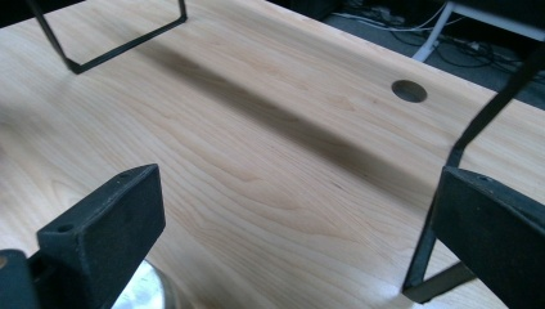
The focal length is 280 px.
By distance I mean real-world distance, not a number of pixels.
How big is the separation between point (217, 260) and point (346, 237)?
0.113 m

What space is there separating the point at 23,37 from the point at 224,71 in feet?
1.001

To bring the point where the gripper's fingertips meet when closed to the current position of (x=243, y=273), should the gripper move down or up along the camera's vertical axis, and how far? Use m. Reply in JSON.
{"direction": "down", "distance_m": 0.087}

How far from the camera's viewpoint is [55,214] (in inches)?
9.69

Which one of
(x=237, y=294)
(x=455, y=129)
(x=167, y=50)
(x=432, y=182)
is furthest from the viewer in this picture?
(x=167, y=50)

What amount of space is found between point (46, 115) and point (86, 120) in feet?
0.156

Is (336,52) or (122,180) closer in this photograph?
(122,180)

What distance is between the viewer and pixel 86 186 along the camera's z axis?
0.868 feet

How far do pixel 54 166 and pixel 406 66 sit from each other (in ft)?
1.548

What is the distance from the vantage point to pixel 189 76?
1.237ft

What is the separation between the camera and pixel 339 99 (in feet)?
1.198

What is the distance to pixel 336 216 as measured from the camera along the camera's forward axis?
0.260 metres

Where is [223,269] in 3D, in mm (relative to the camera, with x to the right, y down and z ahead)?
(-39, 93, 226)

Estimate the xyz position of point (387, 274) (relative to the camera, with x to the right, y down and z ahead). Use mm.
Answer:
(96, 99, 230)

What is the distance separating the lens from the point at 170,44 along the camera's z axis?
16.62 inches

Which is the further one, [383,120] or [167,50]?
[167,50]

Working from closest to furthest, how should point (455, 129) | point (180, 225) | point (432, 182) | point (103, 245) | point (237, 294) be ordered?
point (103, 245) → point (237, 294) → point (180, 225) → point (432, 182) → point (455, 129)

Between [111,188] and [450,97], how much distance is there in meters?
0.433

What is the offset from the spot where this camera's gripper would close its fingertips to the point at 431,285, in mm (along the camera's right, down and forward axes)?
(99, 79, 74)

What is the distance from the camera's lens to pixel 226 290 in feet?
0.712

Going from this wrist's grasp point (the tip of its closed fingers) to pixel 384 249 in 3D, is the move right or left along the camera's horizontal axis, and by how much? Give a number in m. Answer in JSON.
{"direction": "right", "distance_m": 0.091}

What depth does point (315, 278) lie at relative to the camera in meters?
0.226

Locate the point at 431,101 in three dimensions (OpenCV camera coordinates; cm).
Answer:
(21.6, -7.3, 37.5)

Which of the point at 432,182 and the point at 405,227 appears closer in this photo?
the point at 405,227

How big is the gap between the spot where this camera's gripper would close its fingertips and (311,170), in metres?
0.182

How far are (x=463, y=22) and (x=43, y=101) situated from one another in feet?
6.907

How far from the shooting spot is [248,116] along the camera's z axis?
33.6 cm
